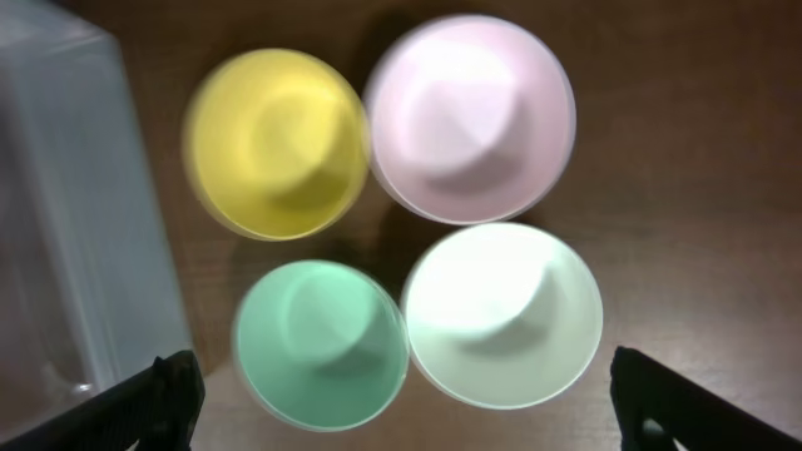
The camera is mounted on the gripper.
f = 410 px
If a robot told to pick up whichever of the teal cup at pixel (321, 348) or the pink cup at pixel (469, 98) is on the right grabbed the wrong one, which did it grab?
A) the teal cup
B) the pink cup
A
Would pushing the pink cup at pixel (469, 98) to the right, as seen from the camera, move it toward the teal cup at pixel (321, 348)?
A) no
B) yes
A
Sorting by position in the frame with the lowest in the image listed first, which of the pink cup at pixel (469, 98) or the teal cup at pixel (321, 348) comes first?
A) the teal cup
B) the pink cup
A
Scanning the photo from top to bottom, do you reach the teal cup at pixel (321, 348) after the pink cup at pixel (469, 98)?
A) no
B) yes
B
